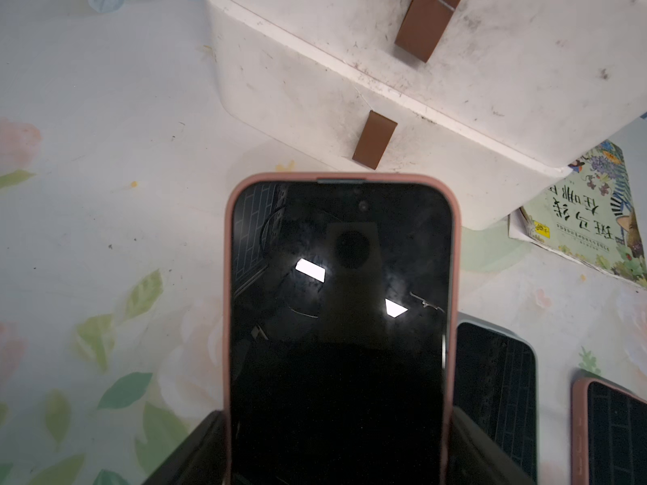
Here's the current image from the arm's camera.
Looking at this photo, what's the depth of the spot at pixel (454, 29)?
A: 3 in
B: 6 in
B
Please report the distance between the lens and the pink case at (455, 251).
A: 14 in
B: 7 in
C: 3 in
C
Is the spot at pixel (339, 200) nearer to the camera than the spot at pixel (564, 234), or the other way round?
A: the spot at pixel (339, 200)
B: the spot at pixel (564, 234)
A
